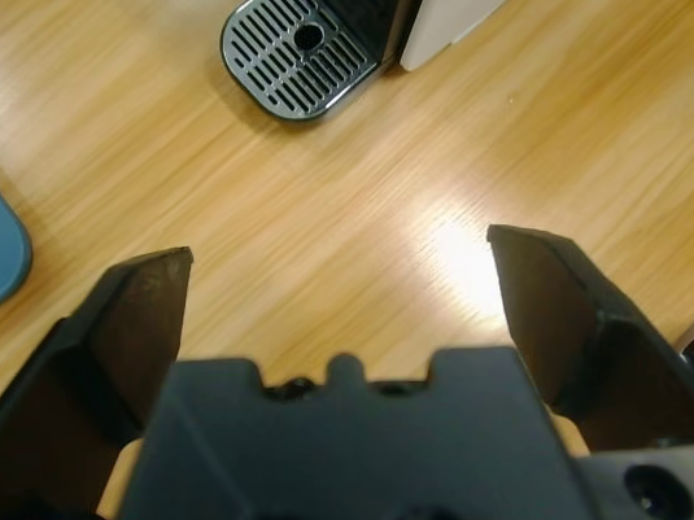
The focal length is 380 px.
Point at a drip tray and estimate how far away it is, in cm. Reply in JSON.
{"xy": [289, 51], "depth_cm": 24.2}
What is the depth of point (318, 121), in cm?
25.7
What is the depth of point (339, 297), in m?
0.26
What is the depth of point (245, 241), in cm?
26.0
